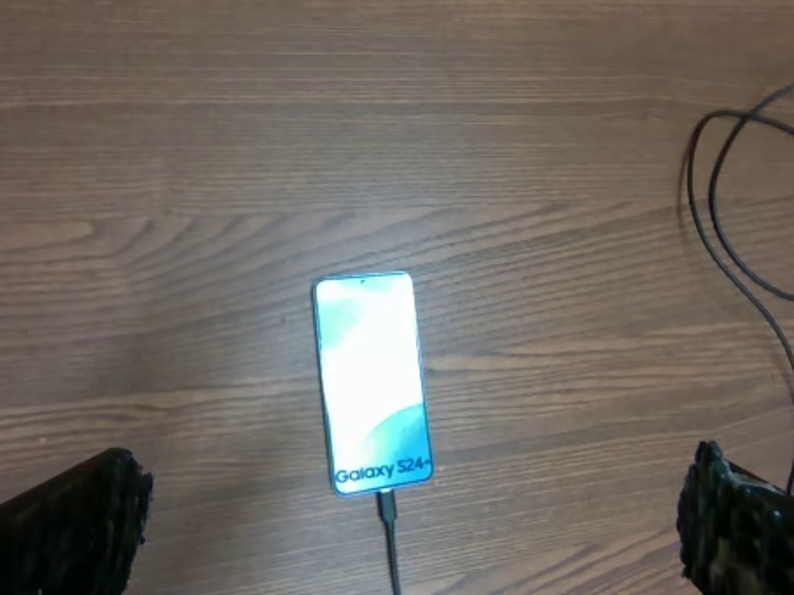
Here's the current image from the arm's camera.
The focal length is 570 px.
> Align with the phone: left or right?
left
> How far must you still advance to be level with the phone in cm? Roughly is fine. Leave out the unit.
28
